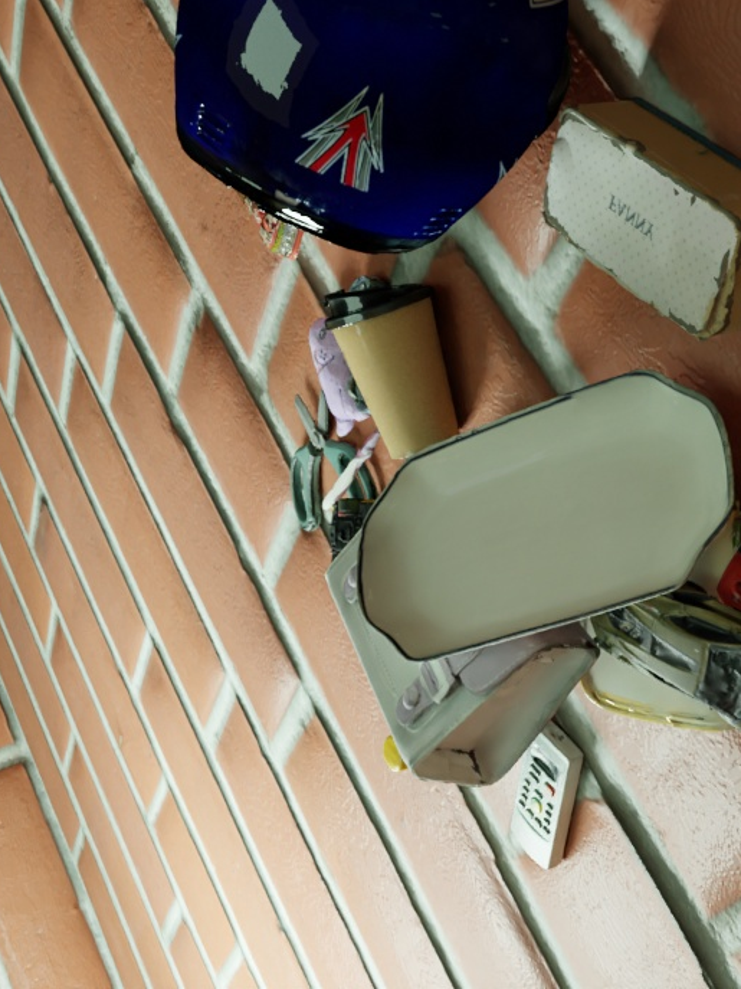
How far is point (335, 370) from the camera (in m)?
1.190
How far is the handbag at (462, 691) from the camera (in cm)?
93.2
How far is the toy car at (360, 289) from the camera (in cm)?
114.4
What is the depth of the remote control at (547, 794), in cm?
110.3
